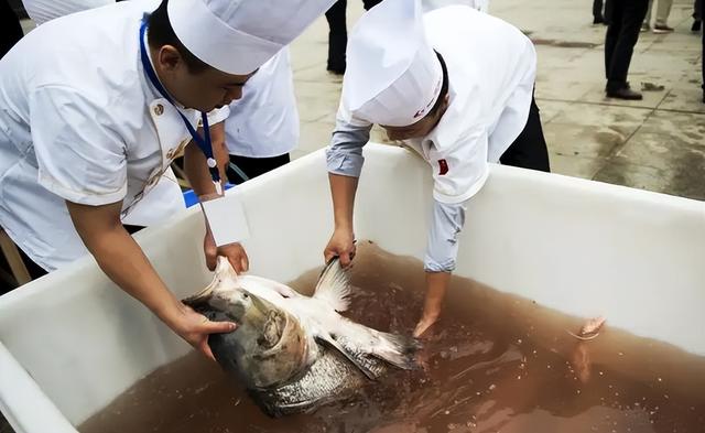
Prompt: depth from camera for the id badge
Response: around 7.3 feet

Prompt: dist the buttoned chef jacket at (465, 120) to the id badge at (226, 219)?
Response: around 2.0 feet

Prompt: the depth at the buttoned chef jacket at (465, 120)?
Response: around 7.2 feet

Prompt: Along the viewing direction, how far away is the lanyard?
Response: around 6.7 feet

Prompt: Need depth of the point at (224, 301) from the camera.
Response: around 6.7 feet

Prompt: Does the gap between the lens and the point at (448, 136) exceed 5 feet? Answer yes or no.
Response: yes

